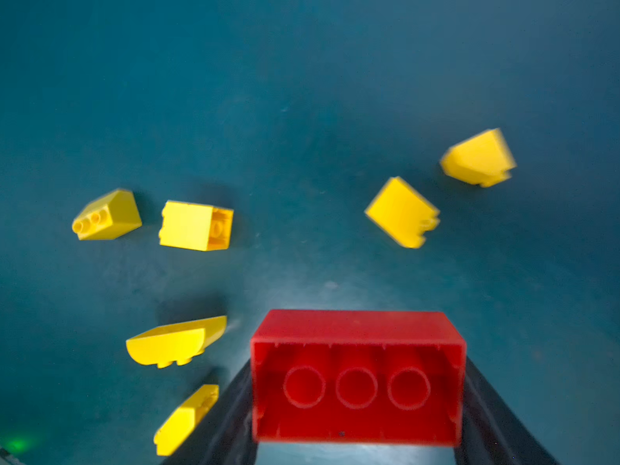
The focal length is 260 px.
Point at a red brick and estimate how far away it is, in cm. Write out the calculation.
Position in the image: (358, 378)
Edges: (252, 374), (463, 379)
Apparent size = sqrt((463 - 252)**2 + (379 - 374)**2) = 211 px
Physical size ~ 5.6 cm
Distance = focal length * physical size / apparent size = 260 * 5.6 / 211 = 6.9 cm
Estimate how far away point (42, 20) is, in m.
0.27
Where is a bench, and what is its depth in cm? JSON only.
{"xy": [334, 122], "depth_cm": 23.2}
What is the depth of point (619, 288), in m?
0.20
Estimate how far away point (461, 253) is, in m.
0.21
